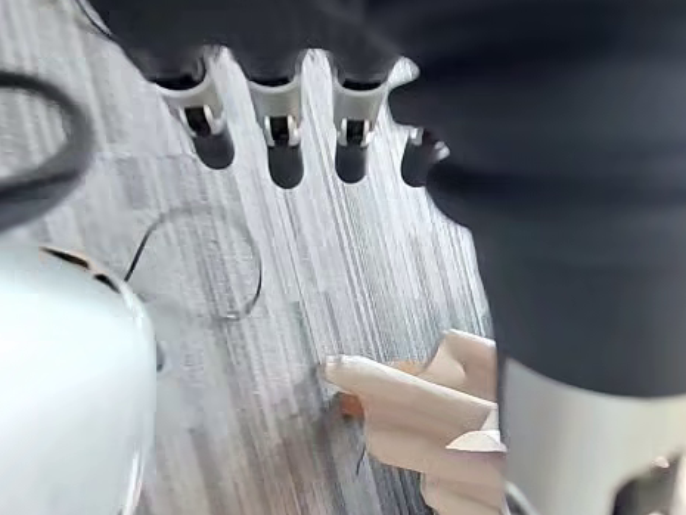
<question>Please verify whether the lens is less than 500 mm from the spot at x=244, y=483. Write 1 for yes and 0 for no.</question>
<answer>0</answer>
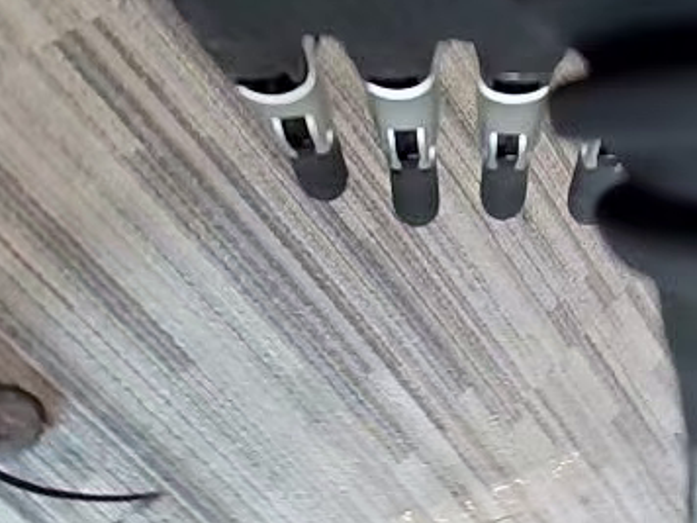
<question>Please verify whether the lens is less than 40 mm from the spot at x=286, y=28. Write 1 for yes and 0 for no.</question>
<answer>0</answer>
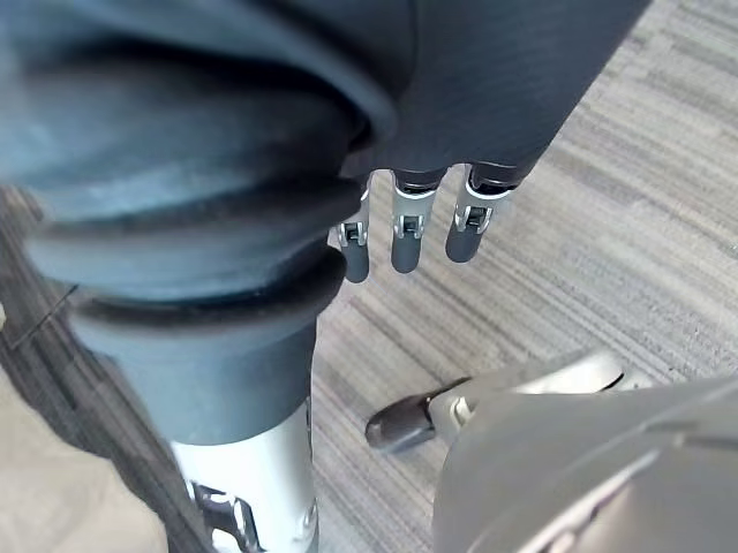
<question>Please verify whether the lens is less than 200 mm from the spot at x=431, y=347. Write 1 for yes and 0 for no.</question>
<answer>0</answer>
